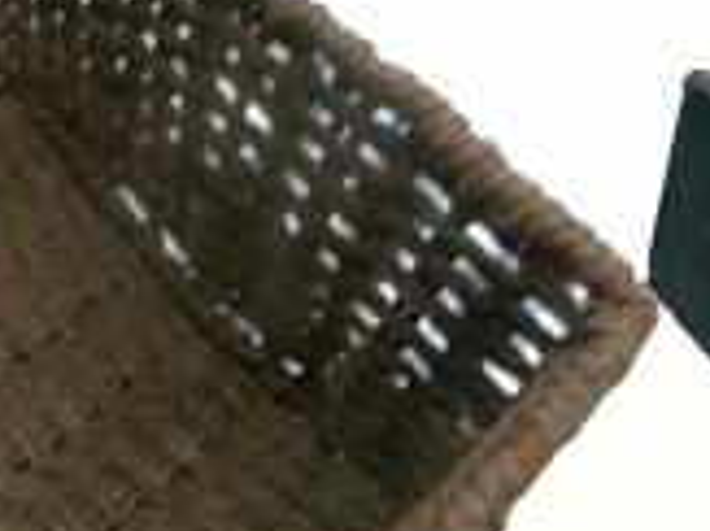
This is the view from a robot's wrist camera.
Prompt: i need the depth for pixel (651,180)
Use centimetres.
Response: 35.5

Prompt: Estimate the depth separation of pixel (585,10) relative to pixel (80,54). Use centimetres.
Response: 15.5

Prompt: I'd like to know which is nearer the camera: pixel (385,415) or pixel (507,211).
Response: pixel (507,211)

Prompt: Distance of pixel (294,424) from the lens in centimetres?
Response: 25.9

Prompt: How far from the camera would you say pixel (206,389) is in centimetres?
Response: 25.8

